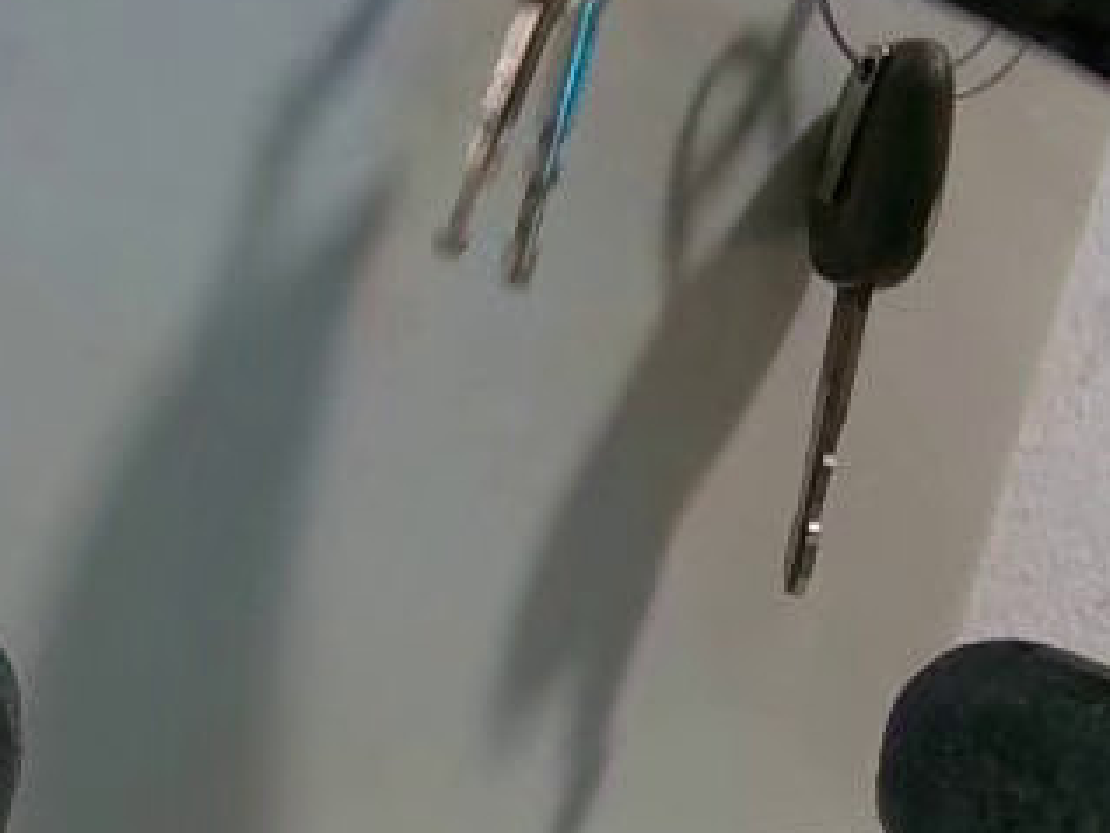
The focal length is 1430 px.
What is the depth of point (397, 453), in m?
0.203
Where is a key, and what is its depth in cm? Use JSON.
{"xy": [880, 187], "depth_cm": 19.2}
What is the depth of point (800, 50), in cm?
20.4
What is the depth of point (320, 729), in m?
0.215
